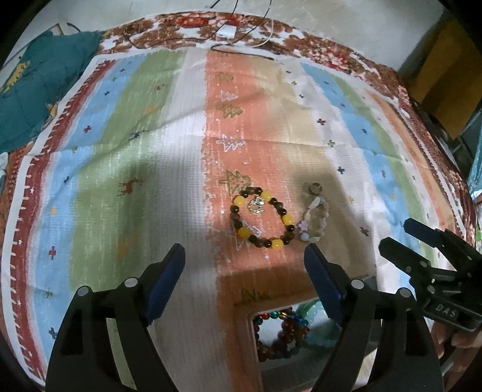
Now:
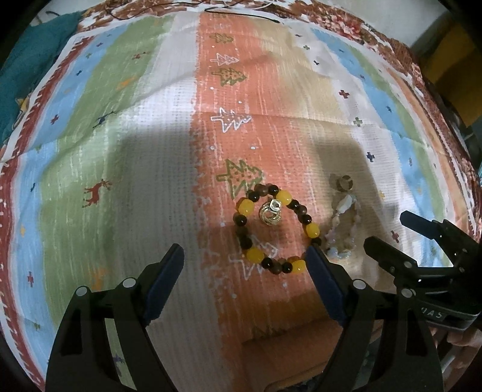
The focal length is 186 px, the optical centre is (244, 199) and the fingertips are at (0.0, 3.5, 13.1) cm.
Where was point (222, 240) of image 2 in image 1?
[221, 221]
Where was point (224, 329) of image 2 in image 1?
[220, 287]
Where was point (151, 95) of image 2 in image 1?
[173, 122]
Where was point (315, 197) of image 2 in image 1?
[290, 198]
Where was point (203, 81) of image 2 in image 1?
[211, 114]
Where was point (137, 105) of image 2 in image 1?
[164, 128]
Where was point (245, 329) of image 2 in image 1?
[236, 290]
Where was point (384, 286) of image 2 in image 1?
[357, 271]
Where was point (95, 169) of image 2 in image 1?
[129, 170]
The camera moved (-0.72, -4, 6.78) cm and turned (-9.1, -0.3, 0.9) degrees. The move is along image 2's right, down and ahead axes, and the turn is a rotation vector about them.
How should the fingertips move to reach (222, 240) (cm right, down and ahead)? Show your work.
In image 1: (221, 221)
Lens distortion: small
Corrected for the turn = (221, 221) rotated by (9.1, 0.3, -0.9) degrees = (222, 192)
Shift in y = 192 - 240 = -48 px
Pixels from centre = 192 - 199 = -7 px
Depth = (focal length * move down - pixels from centre * move ahead) / shift = (186 * (-4) - (-7) * 6.78) / (-48) = (-744 - (-47.46)) / (-48) = -696.54 / (-48) = 14.5 cm
Right of the camera = (x - centre x) * depth / focal length = (222 - 244) * 14.5 / 186 = -1.7 cm
Down from the camera = (y - centre y) * depth / focal length = (240 - 199) * 14.5 / 186 = 3.2 cm
Offset = (right, down, depth) - fingertips = (-1.7, 3.2, 14.5) - (0.0, 3.5, 13.1) = (-1.7, -0.3, 1.4) cm
Between the fingers? maybe
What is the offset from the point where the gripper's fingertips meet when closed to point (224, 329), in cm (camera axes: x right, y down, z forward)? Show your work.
In image 1: (220, 287)
Lens distortion: too large to triangulate
Depth ≈ 12.1 cm
Right of the camera ≈ -1.6 cm
Down from the camera ≈ 10.4 cm
Offset = (right, down, depth) - fingertips = (-1.6, 10.4, 12.1) - (0.0, 3.5, 13.1) = (-1.6, 6.9, -1.0) cm
Between the fingers? no
